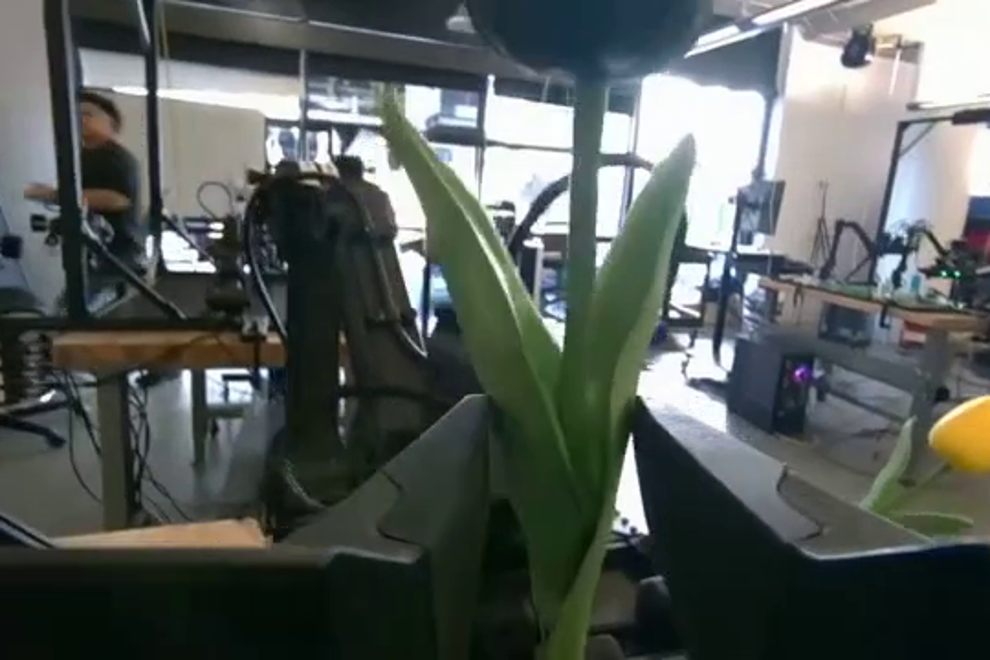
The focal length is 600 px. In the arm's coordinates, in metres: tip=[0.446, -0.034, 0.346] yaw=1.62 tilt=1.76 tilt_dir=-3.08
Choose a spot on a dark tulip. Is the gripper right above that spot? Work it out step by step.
Dark tulip: at (582, 33)
Where the gripper would land: (576, 425)
Error right in the picture ≈ -0.005 m
Error up in the picture ≈ -0.002 m
Picture right, in the arm's axes = (cos(yaw), sin(yaw)) = (cos(1.62), sin(1.62)) = (-0.049, 0.999)
Picture up, in the arm's axes = (-sin(yaw), cos(yaw)) = (-0.999, -0.049)
Move = error right × picture right + error up × picture up = -0.005 × (-0.049, 0.999) + (-0.002) × (-0.999, -0.049) = (0.002, -0.005) m
Target = tip + move = (0.446, -0.034) + (0.002, -0.005) = (0.448, -0.039) m
Length of the move = √(0.002² + (-0.005)²) = 0.005 m
Lined up (within 0.02 m)? 0.005 < 0.02, so yes
